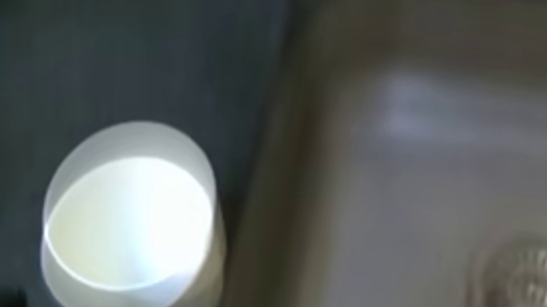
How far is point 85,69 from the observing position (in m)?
0.501

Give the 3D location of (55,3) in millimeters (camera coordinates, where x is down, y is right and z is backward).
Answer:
(-121, -172, -537)

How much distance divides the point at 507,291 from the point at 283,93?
0.187 metres

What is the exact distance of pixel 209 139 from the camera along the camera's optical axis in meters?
0.453

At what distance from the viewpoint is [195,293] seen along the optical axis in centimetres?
33.6

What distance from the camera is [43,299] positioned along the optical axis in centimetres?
41.2

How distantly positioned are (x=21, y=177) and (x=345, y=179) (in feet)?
0.705

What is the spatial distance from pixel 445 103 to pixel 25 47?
319 mm

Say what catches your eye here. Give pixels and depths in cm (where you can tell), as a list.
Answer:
- drain (531, 299): 38.5 cm
- white cup (127, 231)

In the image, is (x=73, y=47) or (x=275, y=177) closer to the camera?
(x=275, y=177)

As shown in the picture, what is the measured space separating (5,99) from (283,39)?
0.208 m

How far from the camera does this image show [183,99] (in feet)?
1.559

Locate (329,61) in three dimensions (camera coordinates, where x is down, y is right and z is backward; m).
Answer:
(-0.063, 0.039, -0.443)

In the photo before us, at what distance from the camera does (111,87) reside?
0.490 meters

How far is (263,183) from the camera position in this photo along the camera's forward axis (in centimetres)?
39.8

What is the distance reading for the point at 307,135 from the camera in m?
0.437
